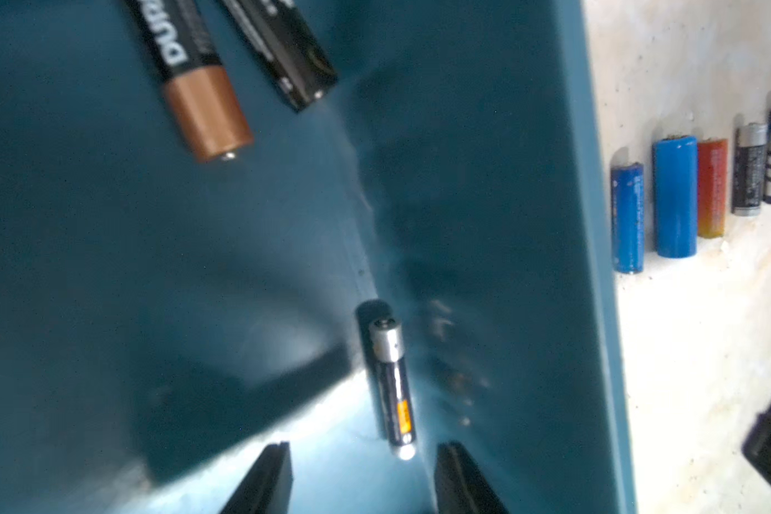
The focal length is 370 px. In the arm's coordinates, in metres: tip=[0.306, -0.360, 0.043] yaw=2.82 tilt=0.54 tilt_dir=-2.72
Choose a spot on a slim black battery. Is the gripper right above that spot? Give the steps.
Slim black battery: pixel (393, 382)
Going straight down, the gripper lands at: (343, 413)
Offset right in the picture ≈ 0.015 m
Offset up in the picture ≈ 0.009 m
Picture right, in the arm's axes = (cos(yaw), sin(yaw)) = (cos(2.82), sin(2.82)) = (-0.949, 0.316)
Picture up, in the arm's axes = (-sin(yaw), cos(yaw)) = (-0.316, -0.949)
Move = offset right × picture right + offset up × picture up = 0.015 × (-0.949, 0.316) + 0.009 × (-0.316, -0.949) = (-0.017, -0.004) m
Target = tip + move = (0.306, -0.360) + (-0.017, -0.004) = (0.289, -0.364) m
Length of the move = √((-0.017)² + (-0.004)²) = 0.017 m
Lined up (within 0.02 m)? 0.017 < 0.02, so yes
